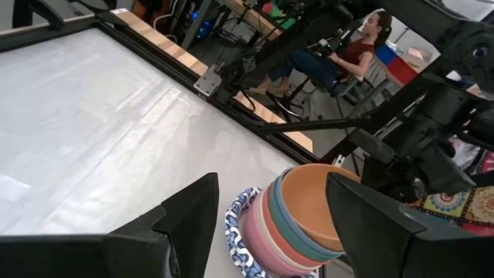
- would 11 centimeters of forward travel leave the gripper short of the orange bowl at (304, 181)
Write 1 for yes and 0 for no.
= 1
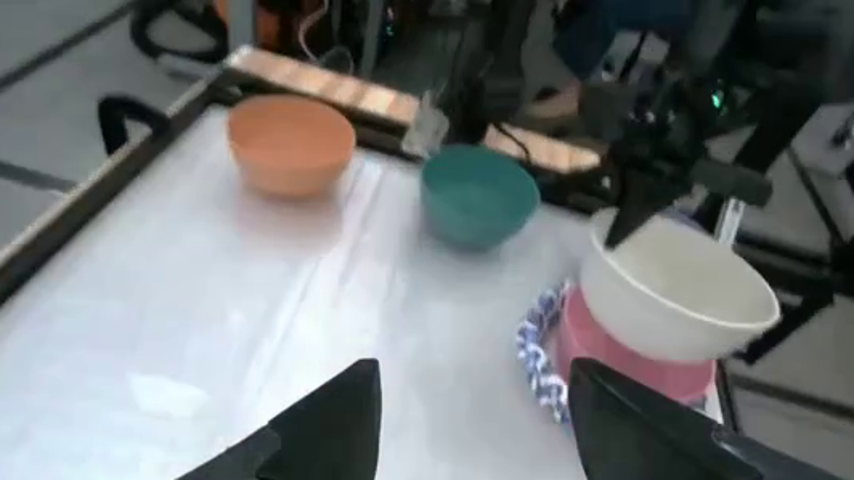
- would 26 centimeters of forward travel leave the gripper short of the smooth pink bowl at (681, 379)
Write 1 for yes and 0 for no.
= 1
